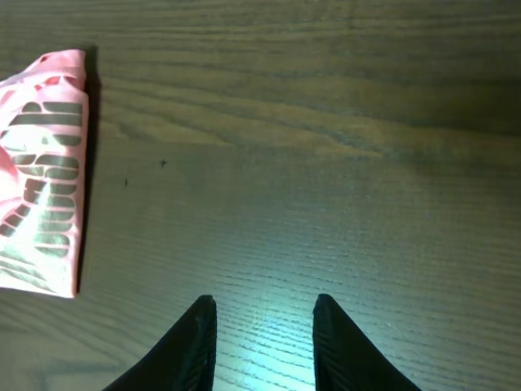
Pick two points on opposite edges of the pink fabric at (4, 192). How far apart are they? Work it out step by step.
Actual size ≈ 18.4 cm
Endpoints: (4, 82), (4, 286)
Size in the image = 286 − 82 = 204 px
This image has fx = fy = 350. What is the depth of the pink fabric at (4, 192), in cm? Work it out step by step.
Distance = focal length × actual size ÷ size in the image = 350 × 18.4 ÷ 204 = 31.6 cm
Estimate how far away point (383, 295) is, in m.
0.215
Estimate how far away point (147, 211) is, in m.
0.279
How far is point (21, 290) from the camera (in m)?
0.322
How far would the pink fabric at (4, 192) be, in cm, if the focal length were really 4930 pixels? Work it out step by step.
Distance = focal length × actual size ÷ size in the image = 4930 × 18.4 ÷ 204 = 444.7 cm
